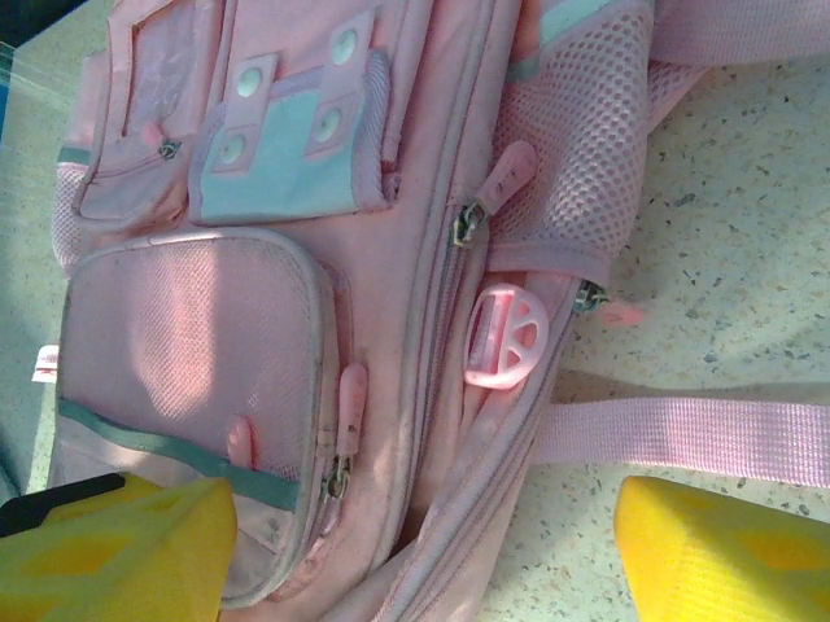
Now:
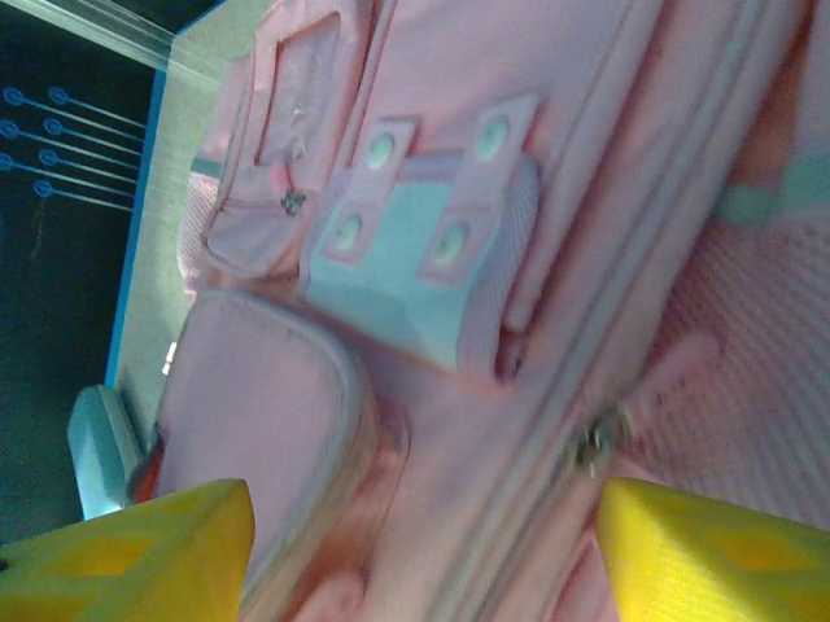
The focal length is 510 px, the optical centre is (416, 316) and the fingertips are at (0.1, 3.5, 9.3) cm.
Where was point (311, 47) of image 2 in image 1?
[168, 23]
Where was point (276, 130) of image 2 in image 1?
[142, 100]
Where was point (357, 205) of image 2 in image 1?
[237, 127]
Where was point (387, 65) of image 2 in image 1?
[243, 18]
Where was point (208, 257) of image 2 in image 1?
[84, 224]
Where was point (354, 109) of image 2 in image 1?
[218, 59]
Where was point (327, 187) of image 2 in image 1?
[202, 127]
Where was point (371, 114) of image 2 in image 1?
[235, 58]
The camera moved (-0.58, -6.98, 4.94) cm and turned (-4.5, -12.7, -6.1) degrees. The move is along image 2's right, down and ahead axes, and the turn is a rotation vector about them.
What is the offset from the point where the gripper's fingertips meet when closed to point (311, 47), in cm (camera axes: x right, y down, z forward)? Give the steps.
In image 1: (168, 23)
Lens distortion: small
With the camera's turn undone = (168, 23) rotated by (4.5, 12.7, 6.1) degrees = (320, -28)
Disparity in y = -28 - 47 = -75 px
Pixels from centre = -28 - 316 = -344 px
Depth = (focal length * move down - pixels from centre * move ahead) / disparity = (510 * (-6.98) - (-344) * 4.94) / (-75) = (-3559.8 - (-1699.36)) / (-75) = -1860.44 / (-75) = 24.8 cm
Right of the camera: about -5.2 cm
Down from the camera: about -13.2 cm
From the fingertips = (right, down, depth) - fingertips = (-5.2, -13.2, 24.8) - (0.1, 3.5, 9.3) = (-5.3, -16.7, 15.5) cm
Is that point where the fingertips would close? no
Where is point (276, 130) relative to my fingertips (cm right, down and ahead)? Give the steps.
In image 1: (142, 100)
Lens distortion: small
With the camera's turn undone = (142, 100) rotated by (4.5, 12.7, 6.1) degrees = (291, 50)
Disparity in y = 50 - 130 = -80 px
Pixels from centre = 50 - 316 = -266 px
Depth = (focal length * move down - pixels from centre * move ahead) / disparity = (510 * (-6.98) - (-266) * 4.94) / (-80) = (-3559.8 - (-1314.04)) / (-80) = -2245.76 / (-80) = 28.1 cm
Right of the camera = (x - centre x) * depth / focal length = (276 - 416) * 28.1 / 510 = -7.7 cm
Down from the camera = (y - centre y) * depth / focal length = (130 - 316) * 28.1 / 510 = -10.2 cm
From the fingertips = (right, down, depth) - fingertips = (-7.7, -10.2, 28.1) - (0.1, 3.5, 9.3) = (-7.8, -13.7, 18.8) cm
Is that point where the fingertips would close? no
